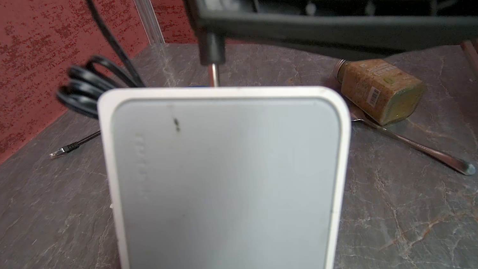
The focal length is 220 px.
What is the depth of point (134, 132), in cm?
6.1
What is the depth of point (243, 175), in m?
0.063
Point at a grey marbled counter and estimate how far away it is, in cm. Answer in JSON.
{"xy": [20, 229], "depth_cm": 28.4}
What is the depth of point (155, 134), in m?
0.061
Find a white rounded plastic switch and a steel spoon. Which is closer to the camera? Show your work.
White rounded plastic switch: pixel (226, 196), depth: about 6.5 cm
Steel spoon: pixel (417, 148), depth: about 25.6 cm
Depths: 6.5 < 25.6
Answer: white rounded plastic switch
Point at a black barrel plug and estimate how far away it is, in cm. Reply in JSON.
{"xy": [212, 49], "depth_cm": 6.2}
